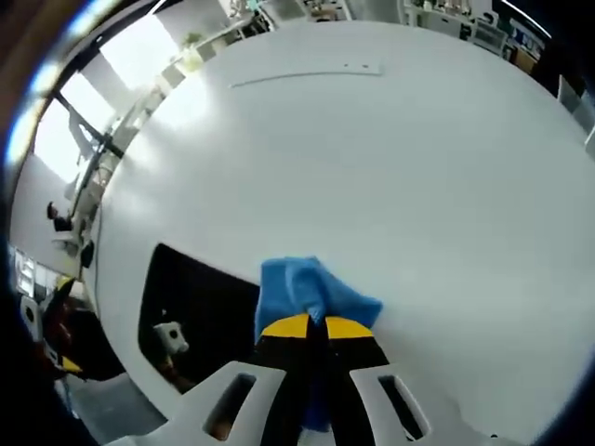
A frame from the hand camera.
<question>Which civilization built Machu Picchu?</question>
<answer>The Inca built Machu Picchu.</answer>
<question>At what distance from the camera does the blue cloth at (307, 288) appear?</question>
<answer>The camera is 11.5 cm from the blue cloth at (307, 288).</answer>
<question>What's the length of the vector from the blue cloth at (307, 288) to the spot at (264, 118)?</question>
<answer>It's about 22.5 cm.</answer>
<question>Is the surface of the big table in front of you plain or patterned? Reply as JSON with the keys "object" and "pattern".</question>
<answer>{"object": "table", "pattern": "plain"}</answer>
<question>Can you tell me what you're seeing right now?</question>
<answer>I see my gripper at a blue cloth on a large white table, next to a dark tray-like area, with a bright office in the background.</answer>
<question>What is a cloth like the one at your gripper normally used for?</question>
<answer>It is normally used for wiping or cleaning surfaces.</answer>
